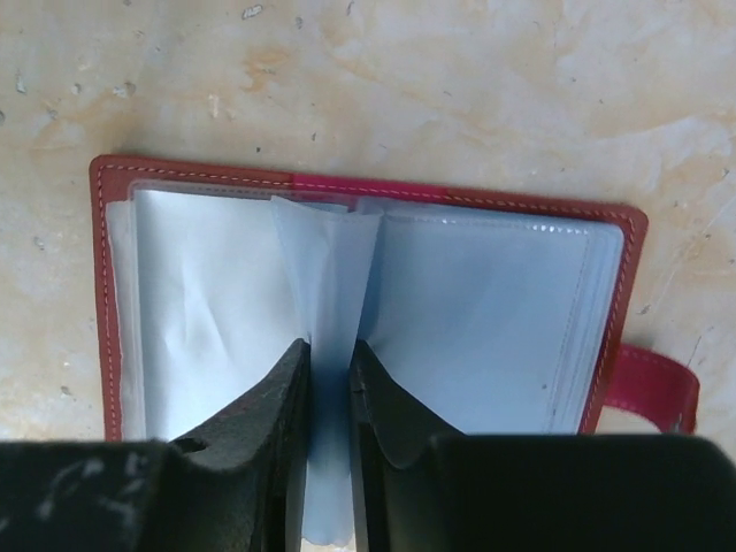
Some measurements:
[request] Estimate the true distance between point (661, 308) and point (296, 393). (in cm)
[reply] 11.7 cm.
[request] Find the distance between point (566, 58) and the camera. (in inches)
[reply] 5.4 in.
